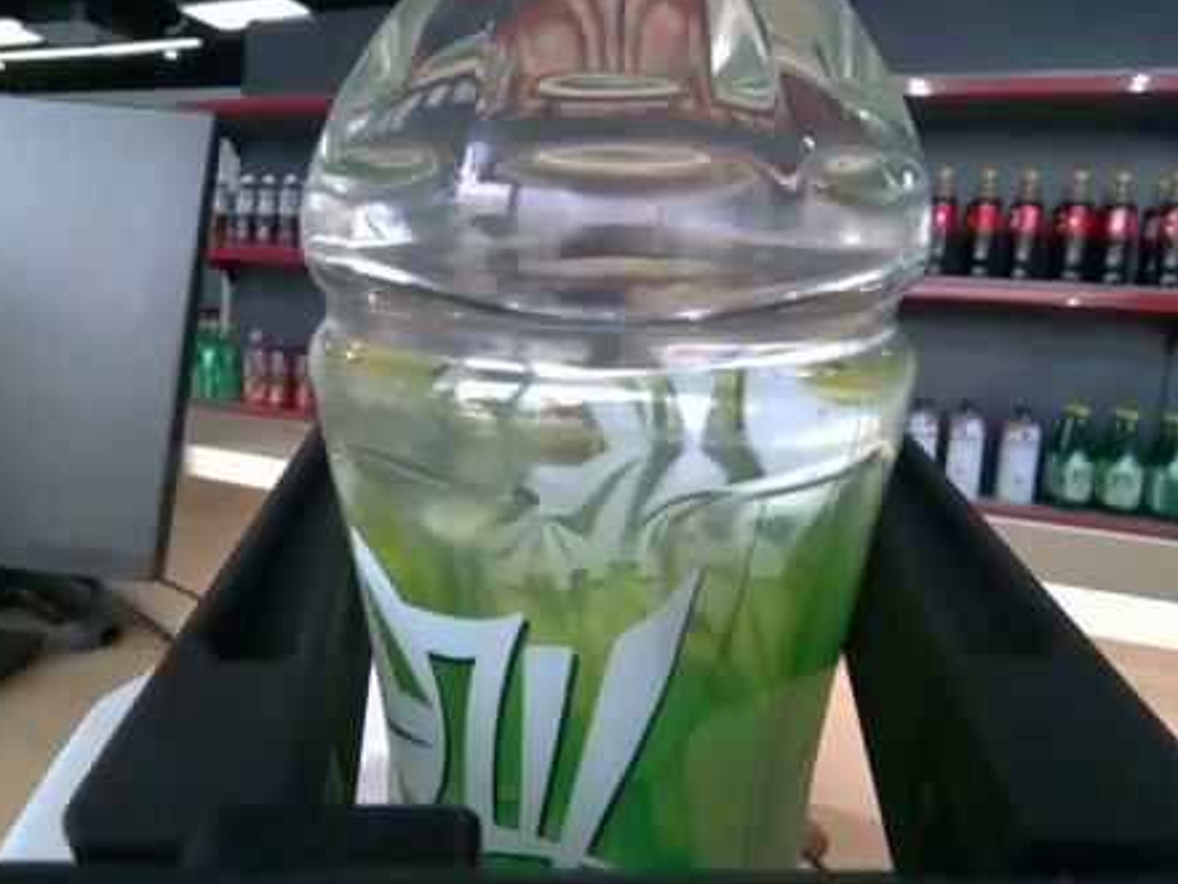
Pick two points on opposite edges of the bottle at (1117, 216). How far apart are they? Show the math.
True size ≈ 19.2 cm
Endpoints: (1115, 284), (1119, 175)
Size in the image = √((1119 - 1115)² + (284 - 175)²) = 109 px
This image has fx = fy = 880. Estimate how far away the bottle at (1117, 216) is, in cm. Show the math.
Distance from the camera = focal length · true size / size in the image = 880 · 19.2 / 109 = 155.0 cm
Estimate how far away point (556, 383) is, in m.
0.08
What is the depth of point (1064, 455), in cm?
157.6
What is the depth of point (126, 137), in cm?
52.4
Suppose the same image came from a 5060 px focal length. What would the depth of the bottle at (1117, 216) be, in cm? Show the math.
Distance from the camera = focal length · true size / size in the image = 5060 · 19.2 / 109 = 891.3 cm
